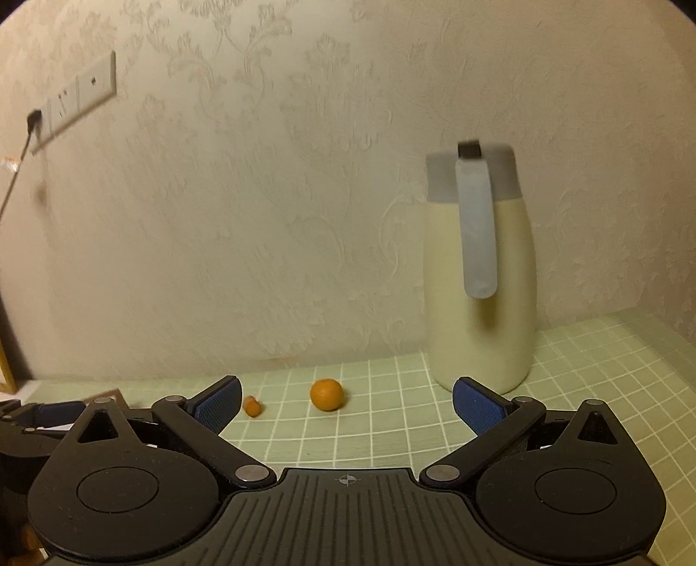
Prompt: For a two-finger grasp, how wide is the orange seen at (327, 392) (cm)? Format: JSON
Response: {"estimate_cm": 4.0}

